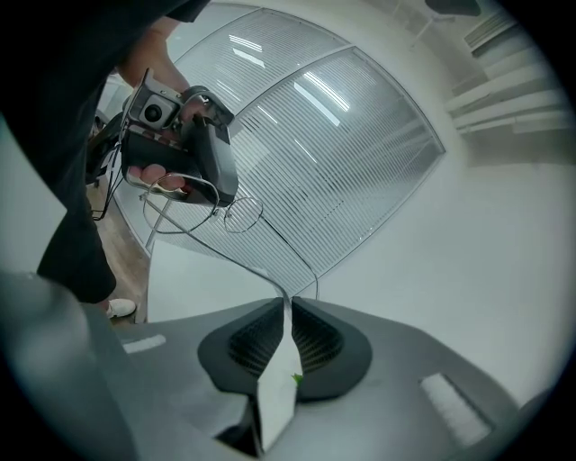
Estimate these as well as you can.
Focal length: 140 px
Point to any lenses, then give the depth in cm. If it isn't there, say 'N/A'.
<243, 212>, 72.7 cm
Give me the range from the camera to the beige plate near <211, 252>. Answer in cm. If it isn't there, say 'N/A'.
N/A
